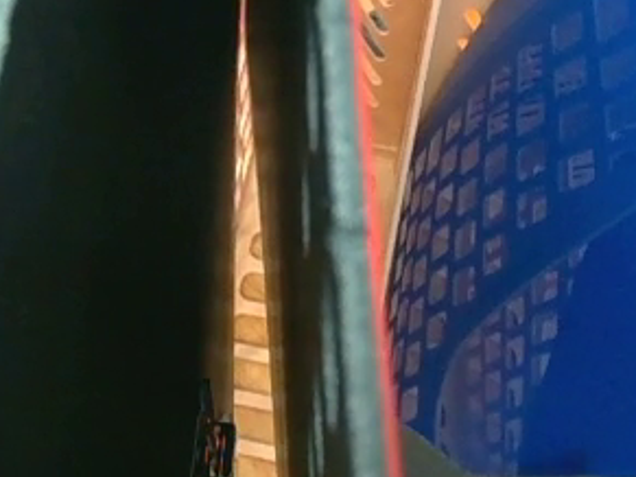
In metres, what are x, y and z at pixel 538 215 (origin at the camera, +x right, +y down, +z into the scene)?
(0.072, -0.008, 0.311)

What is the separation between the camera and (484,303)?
339mm

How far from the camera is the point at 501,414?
0.990 ft

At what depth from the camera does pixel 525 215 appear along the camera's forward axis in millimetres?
322

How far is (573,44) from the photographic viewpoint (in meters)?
0.312

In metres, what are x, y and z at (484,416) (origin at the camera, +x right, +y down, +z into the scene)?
(0.055, 0.059, 0.313)

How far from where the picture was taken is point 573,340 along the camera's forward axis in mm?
270

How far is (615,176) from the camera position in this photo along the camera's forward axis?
26.6 centimetres

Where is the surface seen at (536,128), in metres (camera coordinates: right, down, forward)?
(0.075, -0.038, 0.329)

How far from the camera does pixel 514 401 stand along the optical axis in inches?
11.62

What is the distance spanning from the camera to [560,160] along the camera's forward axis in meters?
0.305

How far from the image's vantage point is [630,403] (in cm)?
23.3
